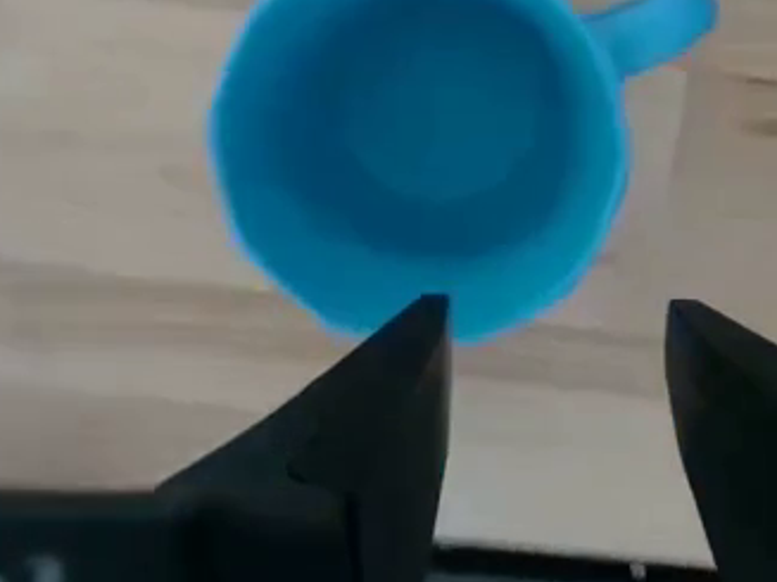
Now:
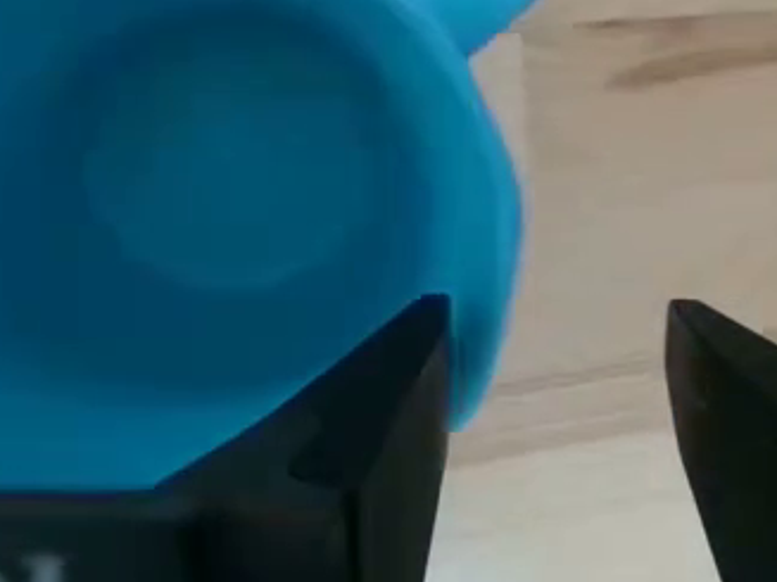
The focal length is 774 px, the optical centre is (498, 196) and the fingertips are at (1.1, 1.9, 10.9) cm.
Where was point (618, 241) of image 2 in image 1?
[717, 251]
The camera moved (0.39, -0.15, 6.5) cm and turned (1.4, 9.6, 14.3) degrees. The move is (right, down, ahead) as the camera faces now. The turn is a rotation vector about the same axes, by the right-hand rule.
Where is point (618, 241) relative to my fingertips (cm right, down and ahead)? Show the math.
Match in image 1: (717, 251)
Lens distortion: small, but there's too little parallax to triangulate reliably
Depth by eye ≈ 22.4 cm
Right of the camera = (x - centre x) · depth / focal length = (618 - 498) · 22.4 / 774 = 3.5 cm
Down from the camera = (y - centre y) · depth / focal length = (241 - 196) · 22.4 / 774 = 1.3 cm
From the fingertips = (right, down, depth) - fingertips = (3.5, 1.3, 22.4) - (1.1, 1.9, 10.9) = (2.4, -0.6, 11.5) cm
If I closed now, would that point be between the fingertips? no
